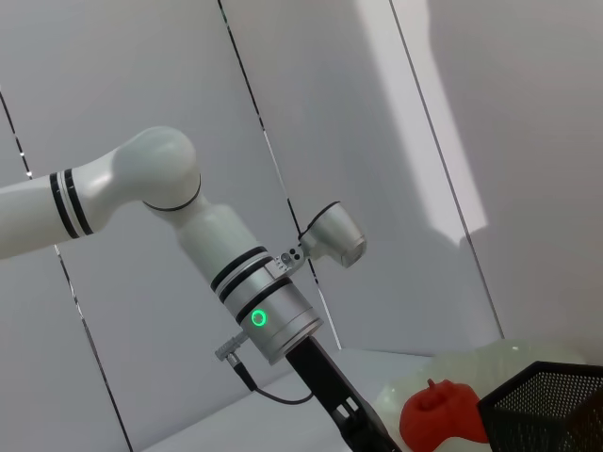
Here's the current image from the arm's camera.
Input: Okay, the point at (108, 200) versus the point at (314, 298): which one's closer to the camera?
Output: the point at (108, 200)
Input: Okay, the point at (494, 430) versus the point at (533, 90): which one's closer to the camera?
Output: the point at (494, 430)
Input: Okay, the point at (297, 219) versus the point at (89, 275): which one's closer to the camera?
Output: the point at (89, 275)
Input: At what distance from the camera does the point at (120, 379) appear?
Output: 93.3 cm
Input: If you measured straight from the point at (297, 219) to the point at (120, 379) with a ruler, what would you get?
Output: 41.1 cm
